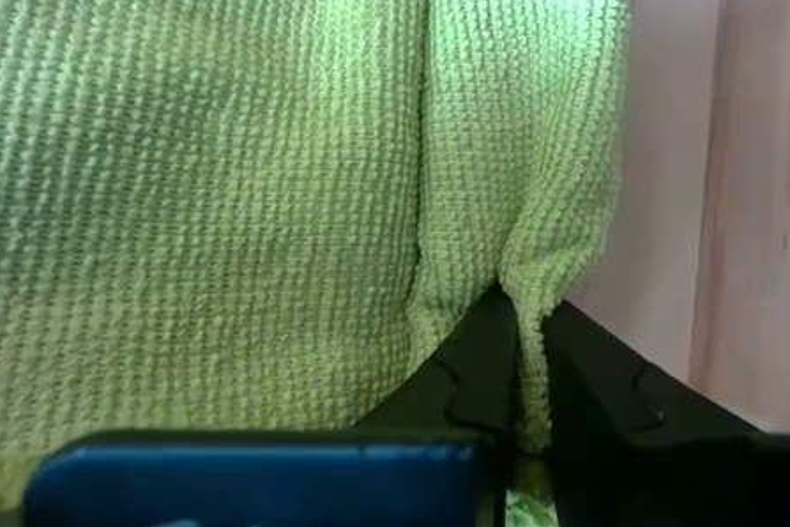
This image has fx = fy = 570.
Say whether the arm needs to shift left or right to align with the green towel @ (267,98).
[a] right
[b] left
[b]
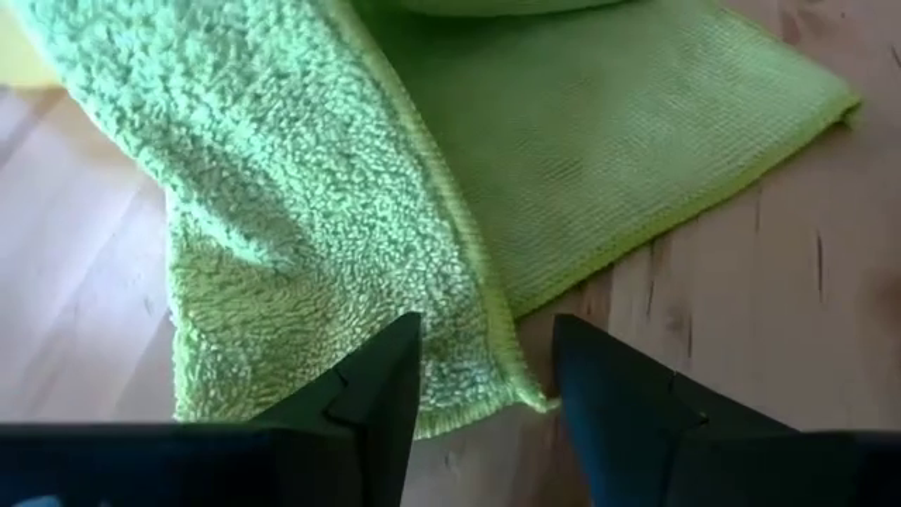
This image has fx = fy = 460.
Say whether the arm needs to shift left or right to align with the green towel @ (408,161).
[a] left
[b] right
[a]
